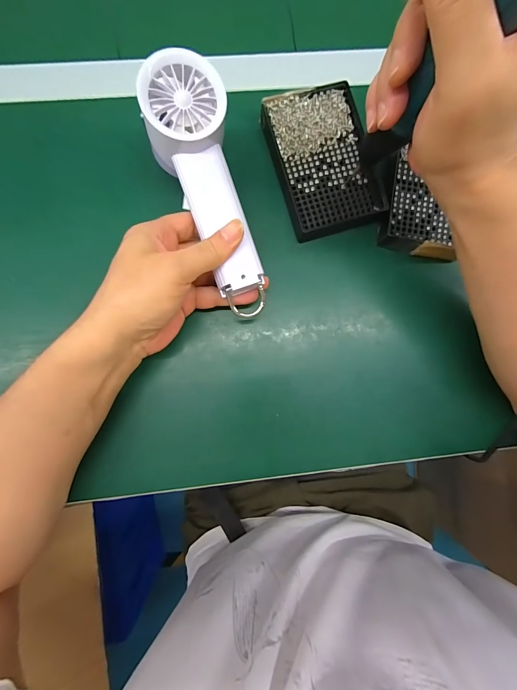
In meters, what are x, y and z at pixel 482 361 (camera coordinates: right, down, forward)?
(0.218, 0.016, 0.287)

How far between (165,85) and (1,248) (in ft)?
0.761

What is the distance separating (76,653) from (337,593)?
1.069ft

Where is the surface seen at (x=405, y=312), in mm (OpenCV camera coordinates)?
(157, -34, 315)

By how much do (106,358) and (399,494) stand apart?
42.8cm

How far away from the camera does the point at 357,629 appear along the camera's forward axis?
239 millimetres

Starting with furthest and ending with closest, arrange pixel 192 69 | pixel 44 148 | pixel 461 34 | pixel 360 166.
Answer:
pixel 44 148, pixel 360 166, pixel 192 69, pixel 461 34

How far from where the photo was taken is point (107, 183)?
419mm

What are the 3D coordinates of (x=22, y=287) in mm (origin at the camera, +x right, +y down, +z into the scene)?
(-255, -62, 318)

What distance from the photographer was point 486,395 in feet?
0.944

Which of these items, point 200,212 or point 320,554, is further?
point 320,554

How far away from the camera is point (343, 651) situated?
0.226 meters

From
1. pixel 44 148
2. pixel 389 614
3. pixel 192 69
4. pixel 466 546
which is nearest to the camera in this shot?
pixel 192 69

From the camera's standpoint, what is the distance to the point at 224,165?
0.240m

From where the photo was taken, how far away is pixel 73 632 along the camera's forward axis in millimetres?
348

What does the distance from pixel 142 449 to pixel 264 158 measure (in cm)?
32.1

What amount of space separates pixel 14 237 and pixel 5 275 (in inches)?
1.75

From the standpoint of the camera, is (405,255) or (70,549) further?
(70,549)

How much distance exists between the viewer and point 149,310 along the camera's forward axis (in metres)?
0.200

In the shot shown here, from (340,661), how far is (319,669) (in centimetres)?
1.8

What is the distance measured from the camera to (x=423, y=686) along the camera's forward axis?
186mm

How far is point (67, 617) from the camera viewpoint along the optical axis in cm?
34.7

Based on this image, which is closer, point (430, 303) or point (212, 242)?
point (212, 242)
